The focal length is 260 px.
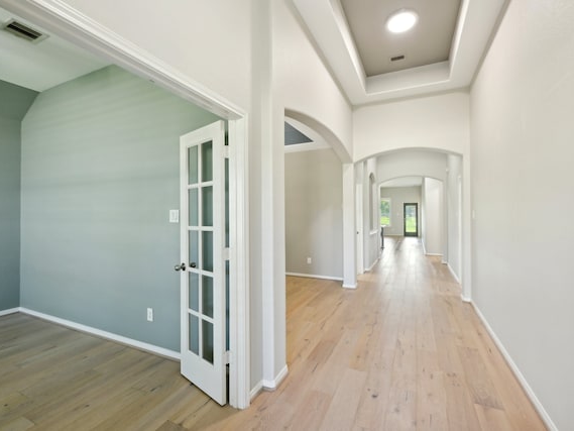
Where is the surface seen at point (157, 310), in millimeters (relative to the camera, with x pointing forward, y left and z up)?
(2588, 1230, -910)

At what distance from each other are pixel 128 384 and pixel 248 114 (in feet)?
7.60

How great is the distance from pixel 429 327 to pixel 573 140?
248 cm

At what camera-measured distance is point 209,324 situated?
6.93 ft

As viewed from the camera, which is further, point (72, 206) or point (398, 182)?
point (398, 182)

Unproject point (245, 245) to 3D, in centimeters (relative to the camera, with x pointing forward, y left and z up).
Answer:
(183, 28, -21)

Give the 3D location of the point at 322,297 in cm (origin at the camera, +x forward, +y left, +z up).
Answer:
(432, -60, -135)

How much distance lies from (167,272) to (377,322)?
251cm

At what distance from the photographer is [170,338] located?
99.6 inches

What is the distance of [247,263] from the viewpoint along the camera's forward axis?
1856 mm

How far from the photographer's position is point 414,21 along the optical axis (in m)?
3.00

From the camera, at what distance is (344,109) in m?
4.10

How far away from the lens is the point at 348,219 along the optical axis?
4.66 m

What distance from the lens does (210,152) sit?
6.98 ft

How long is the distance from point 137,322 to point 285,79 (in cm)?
275

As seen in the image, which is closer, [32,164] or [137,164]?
[137,164]

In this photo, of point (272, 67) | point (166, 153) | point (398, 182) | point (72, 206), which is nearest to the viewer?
point (272, 67)

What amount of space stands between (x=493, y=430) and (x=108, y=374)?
2890 mm

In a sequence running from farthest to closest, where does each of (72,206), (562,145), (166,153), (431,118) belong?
1. (431,118)
2. (72,206)
3. (166,153)
4. (562,145)

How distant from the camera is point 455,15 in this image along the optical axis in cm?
290

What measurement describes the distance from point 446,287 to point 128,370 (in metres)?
4.87

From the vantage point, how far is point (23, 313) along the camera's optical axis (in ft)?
12.2
